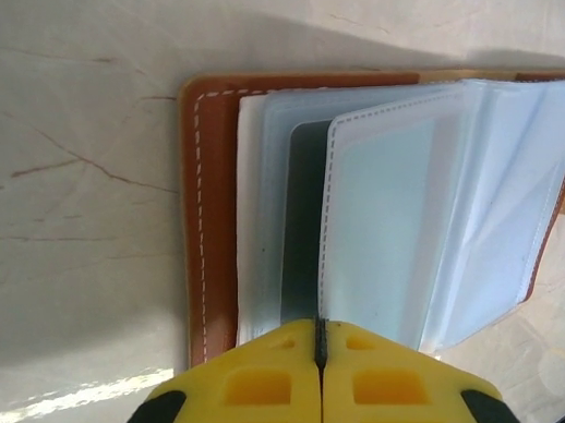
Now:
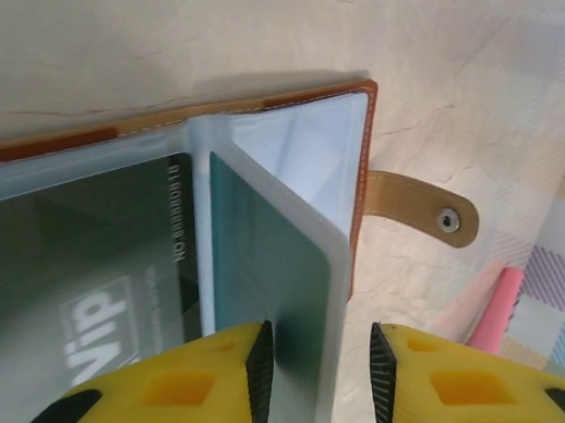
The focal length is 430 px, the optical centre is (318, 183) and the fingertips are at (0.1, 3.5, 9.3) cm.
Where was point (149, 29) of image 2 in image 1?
[449, 1]
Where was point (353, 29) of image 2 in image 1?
out of view
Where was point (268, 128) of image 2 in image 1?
[524, 98]
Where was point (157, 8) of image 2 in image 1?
out of view
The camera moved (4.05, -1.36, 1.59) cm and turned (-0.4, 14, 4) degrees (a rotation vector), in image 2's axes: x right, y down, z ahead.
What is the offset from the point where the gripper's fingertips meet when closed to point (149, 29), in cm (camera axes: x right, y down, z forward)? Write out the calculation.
Match in image 1: (449, 1)
Lens distortion: small
With the camera's turn undone = (449, 1) rotated by (0.4, -14, -4) degrees = (328, 0)
Parallax in x = 328 - 149 = 179 px
Pixels from centre = 328 - 318 = 10 px
Depth = (focal length * move right - pixels from centre * move ahead) / parallax = (430 * 4.05 - 10 * 1.59) / 179 = (1741.5 - 15.9) / 179 = 1725.6 / 179 = 9.6 cm
Right of the camera = (x - centre x) * depth / focal length = (149 - 318) * 9.6 / 430 = -3.8 cm
Down from the camera = (y - centre y) * depth / focal length = (29 - 183) * 9.6 / 430 = -3.4 cm
Offset = (right, down, depth) - fingertips = (-3.8, -3.4, 9.6) - (0.1, 3.5, 9.3) = (-3.9, -6.9, 0.3) cm
Between the fingers? no
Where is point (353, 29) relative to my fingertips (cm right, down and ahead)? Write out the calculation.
Match in image 1: out of view, so can't triangulate
Depth: about 14.9 cm
Right of the camera = (x - centre x) * depth / focal length = (353 - 318) * 14.9 / 430 = 1.2 cm
Down from the camera = (y - centre y) * depth / focal length = (29 - 183) * 14.9 / 430 = -5.3 cm
Offset = (right, down, depth) - fingertips = (1.2, -5.3, 14.9) - (0.1, 3.5, 9.3) = (1.1, -8.8, 5.6) cm
Between the fingers? no
